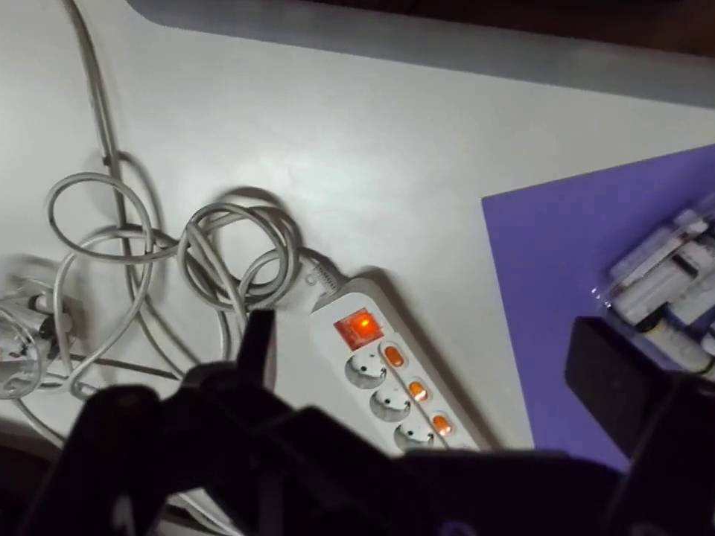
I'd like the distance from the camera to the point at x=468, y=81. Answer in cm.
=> 43.7 centimeters from the camera.
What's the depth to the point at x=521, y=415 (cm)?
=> 54.6 centimeters or so.
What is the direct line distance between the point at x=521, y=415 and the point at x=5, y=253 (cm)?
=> That's roughly 56.1 centimeters.
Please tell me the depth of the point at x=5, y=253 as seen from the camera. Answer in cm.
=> Maybe 56.3 centimeters.
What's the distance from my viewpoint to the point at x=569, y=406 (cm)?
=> 53.4 centimeters from the camera.
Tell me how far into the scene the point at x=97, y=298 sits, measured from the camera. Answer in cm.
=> That's 57.0 centimeters.
